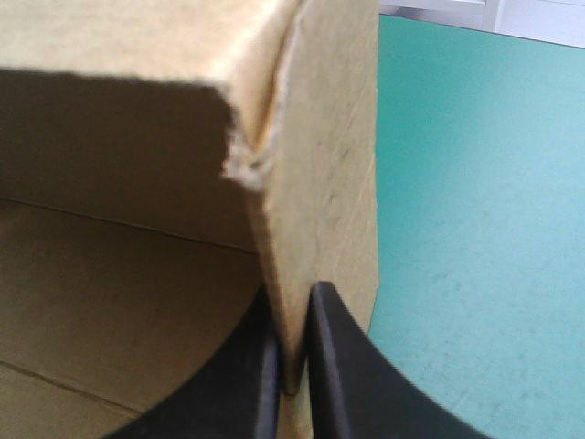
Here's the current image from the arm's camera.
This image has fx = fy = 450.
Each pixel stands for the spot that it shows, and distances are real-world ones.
Input: How much is the distance from pixel (314, 364) to pixel (392, 197)?
Output: 24.9 centimeters
Input: what depth is pixel (456, 132) at
Output: 36.7 centimeters
Input: Pixel (441, 319) and pixel (477, 111): which is further from the camera?
Output: Pixel (477, 111)
Input: the depth at pixel (418, 135)?
Output: 37.1 centimeters
Input: Pick the nearer of pixel (313, 305) and pixel (392, 197).
Output: Pixel (313, 305)
Input: Camera distance of pixel (314, 364)?
Output: 9.5 centimeters
